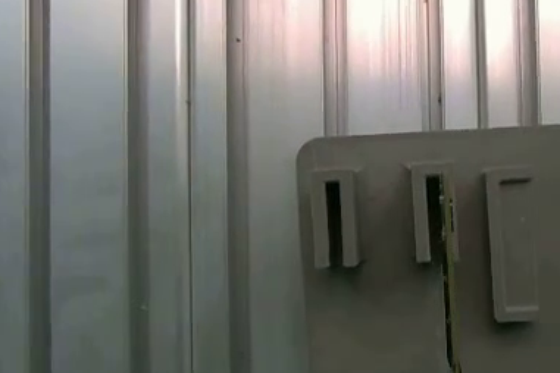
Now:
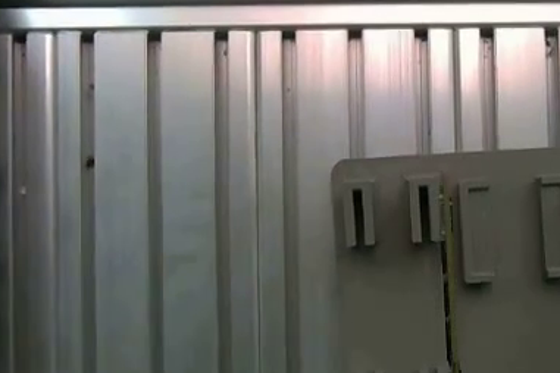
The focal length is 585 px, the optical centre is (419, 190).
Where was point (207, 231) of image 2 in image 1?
[116, 245]
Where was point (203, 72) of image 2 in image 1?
[111, 13]
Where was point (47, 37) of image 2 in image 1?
out of view
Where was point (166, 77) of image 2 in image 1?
[57, 20]
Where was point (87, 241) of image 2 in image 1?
out of view
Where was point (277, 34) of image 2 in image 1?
out of view
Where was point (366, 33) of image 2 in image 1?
out of view
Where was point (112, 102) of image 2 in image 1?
out of view
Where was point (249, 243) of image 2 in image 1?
[176, 262]
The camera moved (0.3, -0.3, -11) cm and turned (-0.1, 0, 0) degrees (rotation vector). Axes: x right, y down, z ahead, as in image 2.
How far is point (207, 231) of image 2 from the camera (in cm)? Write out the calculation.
Same point in image 1: (116, 245)
Lens distortion: small
Without the rotation = (116, 245) rotated by (0.1, 0, 0) degrees = (116, 244)
Parallax in x = 116 - 207 = -91 px
Pixels from centre = 116 - 419 = -303 px
Depth = (focal length * move right - pixels from centre * move ahead) / parallax = (585 * 0.3 - (-303) * (-11)) / (-91) = (175.5 - 3333) / (-91) = -3157.5 / (-91) = 34.7 cm
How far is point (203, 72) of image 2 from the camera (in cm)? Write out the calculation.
Same point in image 1: (111, 13)
Lens distortion: small
Without the rotation = (111, 13) rotated by (0.1, 0, 0) degrees = (111, 12)
Parallax in x = 111 - 203 = -92 px
Pixels from centre = 111 - 419 = -308 px
Depth = (focal length * move right - pixels from centre * move ahead) / parallax = (585 * 0.3 - (-308) * (-11)) / (-92) = (175.5 - 3388) / (-92) = -3212.5 / (-92) = 34.9 cm
